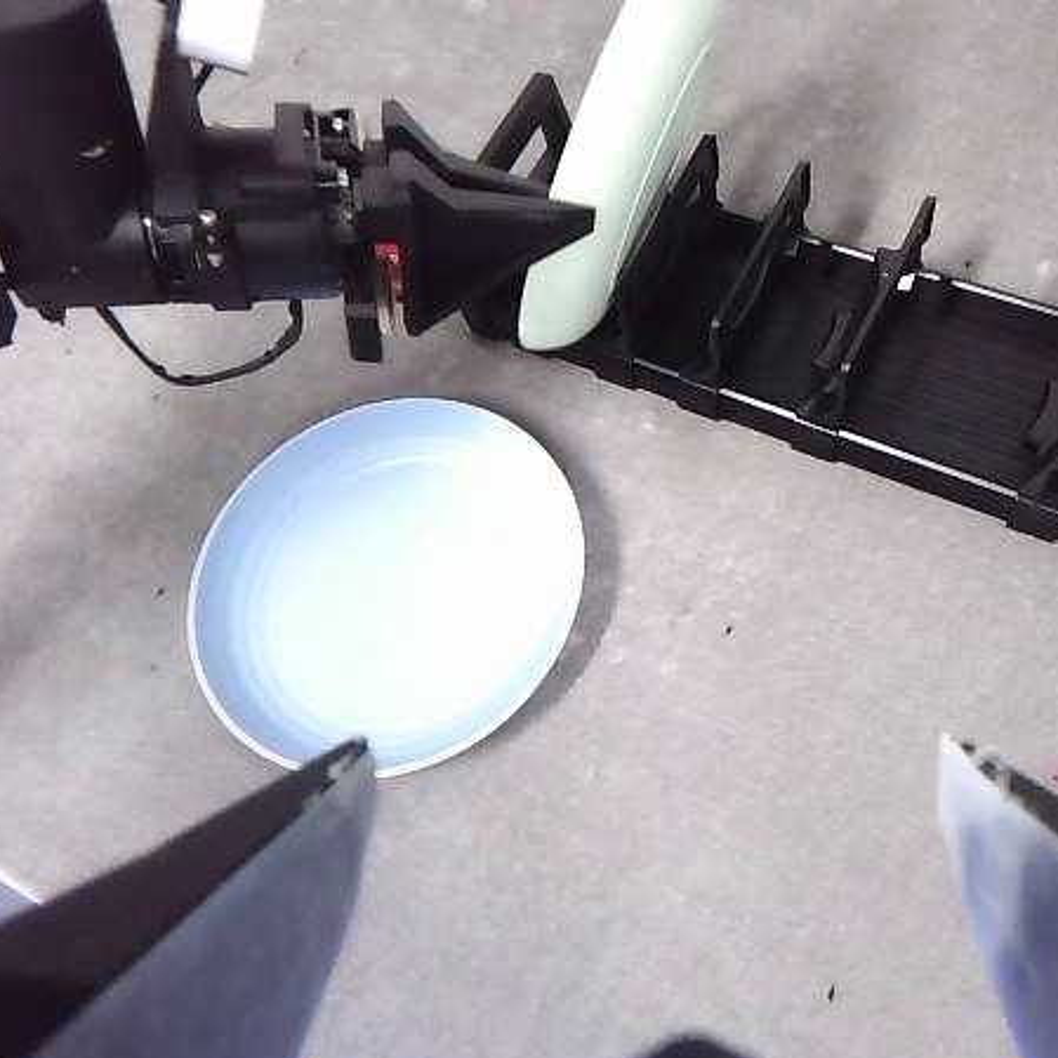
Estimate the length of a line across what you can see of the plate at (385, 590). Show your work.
Actual size ~ 19.0 cm
Edges: (197, 566), (575, 603)
Size in the image = sqrt((575 - 197)**2 + (603 - 566)**2) = 380 px
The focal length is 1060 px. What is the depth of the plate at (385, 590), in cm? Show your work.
Distance = focal length * actual size / size in the image = 1060 * 19.0 / 380 = 53.0 cm
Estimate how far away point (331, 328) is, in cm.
61.3
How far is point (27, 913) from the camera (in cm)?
8.5
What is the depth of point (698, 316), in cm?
56.5
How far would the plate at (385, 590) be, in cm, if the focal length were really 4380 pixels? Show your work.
Distance = focal length * actual size / size in the image = 4380 * 19.0 / 380 = 219.0 cm
